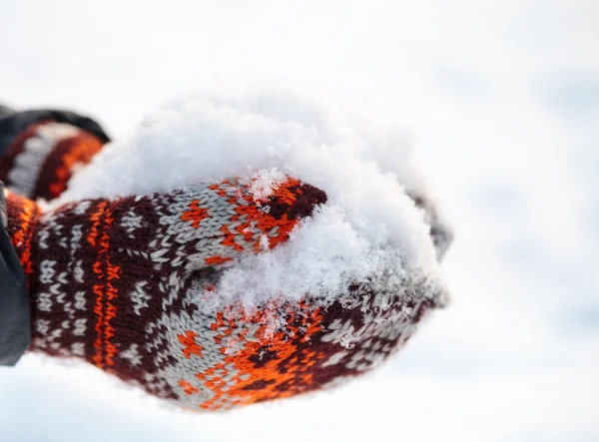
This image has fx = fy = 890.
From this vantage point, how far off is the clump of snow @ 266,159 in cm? about 46.6 centimeters
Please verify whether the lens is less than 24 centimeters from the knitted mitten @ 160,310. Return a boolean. false
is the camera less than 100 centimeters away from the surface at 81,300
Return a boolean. true
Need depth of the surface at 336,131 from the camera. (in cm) about 50.5 centimeters
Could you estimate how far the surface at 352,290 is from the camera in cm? about 45.7 centimeters
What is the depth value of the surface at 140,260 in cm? about 46.3 centimeters
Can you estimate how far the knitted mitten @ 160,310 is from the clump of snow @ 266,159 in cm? about 9.8 centimeters
